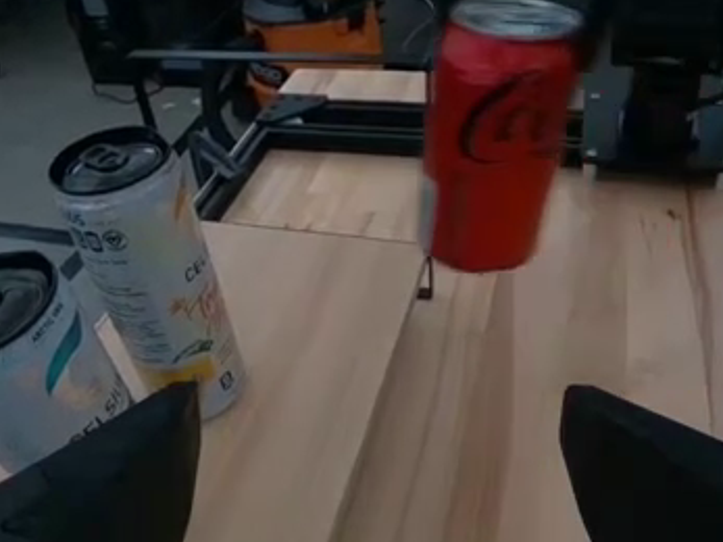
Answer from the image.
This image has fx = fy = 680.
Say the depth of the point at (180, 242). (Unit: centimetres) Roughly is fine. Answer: Looks like 30 cm.
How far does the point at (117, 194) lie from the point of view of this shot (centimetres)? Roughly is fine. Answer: Close to 28 cm.
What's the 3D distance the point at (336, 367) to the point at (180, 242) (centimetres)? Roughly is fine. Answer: roughly 14 cm
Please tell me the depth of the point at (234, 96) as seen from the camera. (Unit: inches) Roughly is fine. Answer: Roughly 101 in from the viewpoint.
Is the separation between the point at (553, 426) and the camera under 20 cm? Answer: Nope
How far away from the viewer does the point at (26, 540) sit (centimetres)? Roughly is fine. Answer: The point at (26, 540) sits about 6 cm away.
